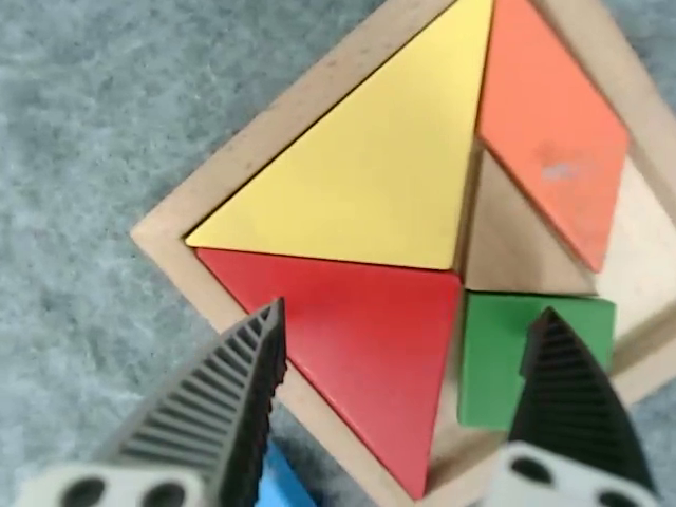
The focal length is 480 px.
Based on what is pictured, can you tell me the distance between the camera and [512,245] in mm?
110

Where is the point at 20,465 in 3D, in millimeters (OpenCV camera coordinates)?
(-91, 65, 143)

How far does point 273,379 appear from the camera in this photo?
10.5 centimetres

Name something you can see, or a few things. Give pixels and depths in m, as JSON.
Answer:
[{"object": "red triangle", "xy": [359, 350], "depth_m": 0.122}]

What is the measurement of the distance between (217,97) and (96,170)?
3.4 centimetres

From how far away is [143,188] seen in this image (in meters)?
0.116

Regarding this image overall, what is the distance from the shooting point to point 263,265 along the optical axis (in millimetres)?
115

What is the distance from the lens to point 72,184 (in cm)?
11.6

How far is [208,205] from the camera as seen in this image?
0.361 ft

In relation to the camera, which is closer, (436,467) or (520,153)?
(520,153)

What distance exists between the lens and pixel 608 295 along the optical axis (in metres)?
0.114

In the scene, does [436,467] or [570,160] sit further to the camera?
[436,467]

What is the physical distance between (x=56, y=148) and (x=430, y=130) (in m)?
0.086

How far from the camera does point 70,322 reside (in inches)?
4.96

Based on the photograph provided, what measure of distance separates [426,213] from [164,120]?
6.4cm

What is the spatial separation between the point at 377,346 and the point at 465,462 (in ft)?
0.141

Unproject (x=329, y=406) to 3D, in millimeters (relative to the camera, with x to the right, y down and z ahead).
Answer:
(1, 42, 127)
